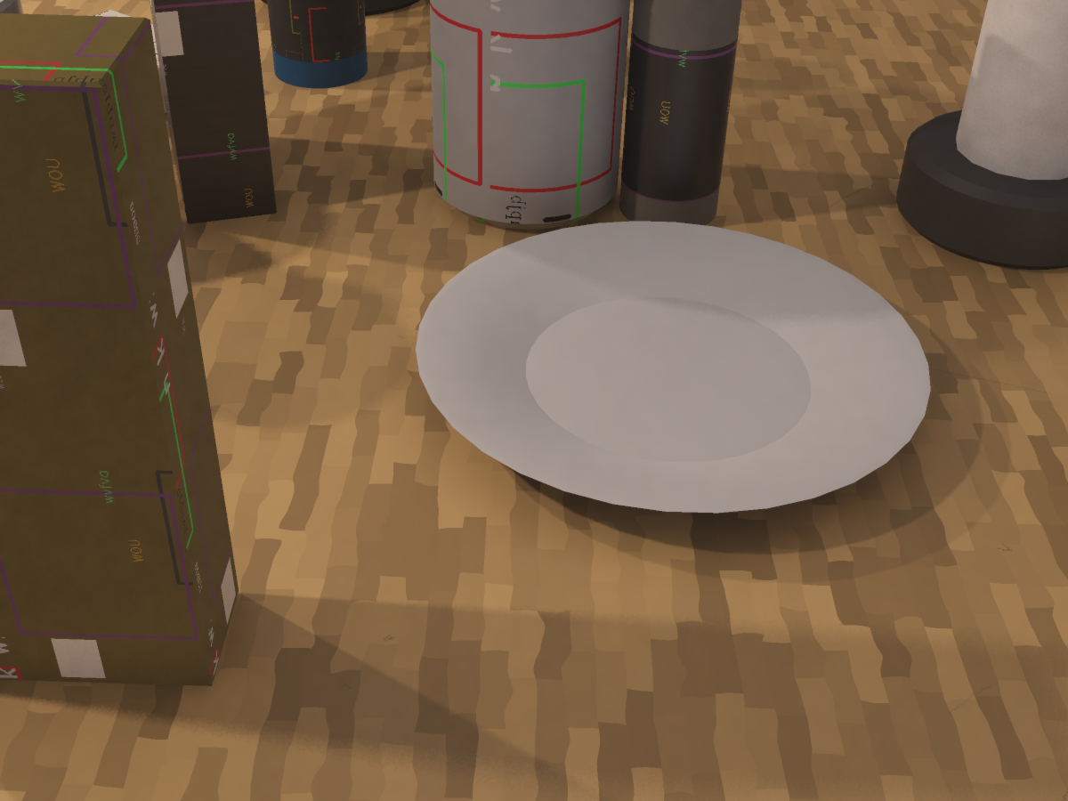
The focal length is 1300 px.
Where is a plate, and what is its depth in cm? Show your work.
Pixel: (673, 367)
Opposite edges: (418, 330), (926, 402)
Apparent span = √((926 − 418)² + (402 − 330)²) = 513 px
Physical span ≈ 18.7 cm
Distance from the camera = focal length × physical span ÷ apparent span = 1300 × 18.7 ÷ 513 = 47.4 cm
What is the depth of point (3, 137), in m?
0.27
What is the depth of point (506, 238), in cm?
58.5
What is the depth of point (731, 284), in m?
0.54
